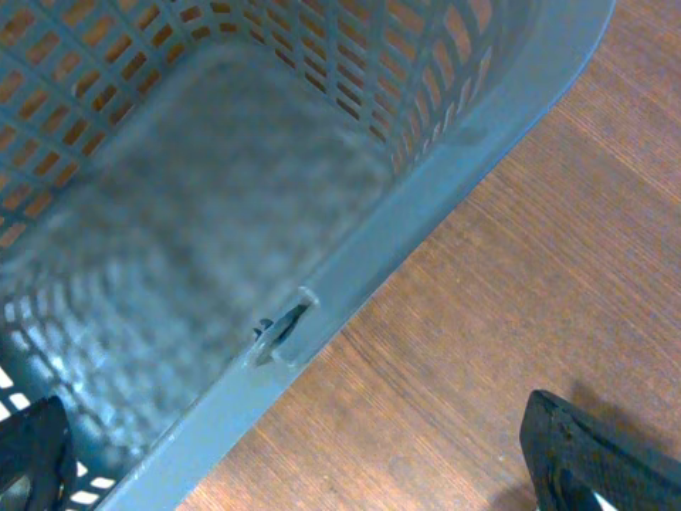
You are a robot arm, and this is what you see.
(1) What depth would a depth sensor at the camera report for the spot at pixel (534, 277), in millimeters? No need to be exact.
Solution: 399 mm
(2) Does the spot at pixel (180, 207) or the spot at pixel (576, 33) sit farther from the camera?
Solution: the spot at pixel (180, 207)
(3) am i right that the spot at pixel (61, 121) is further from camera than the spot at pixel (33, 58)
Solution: yep
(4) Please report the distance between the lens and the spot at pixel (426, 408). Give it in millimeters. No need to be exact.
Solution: 391 mm
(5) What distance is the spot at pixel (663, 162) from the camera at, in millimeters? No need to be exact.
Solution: 405 mm
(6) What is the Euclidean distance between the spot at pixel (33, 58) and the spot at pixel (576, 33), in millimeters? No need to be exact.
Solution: 311 mm
